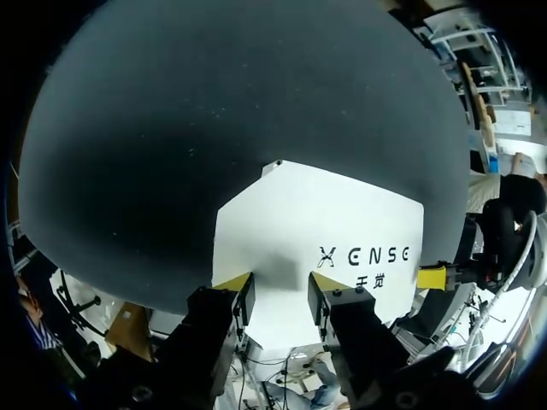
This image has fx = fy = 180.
1. Measure point (389, 240) to point (199, 195), straight line. Give it in mm. Reply in plain English.
My estimate is 188 mm.
2. Determine the distance from point (160, 298) to point (290, 143). Give it in mm. Reply in plain English.
approx 208 mm
3. Is point (179, 90) nearer the camera than point (160, 298) is? True or false?
true
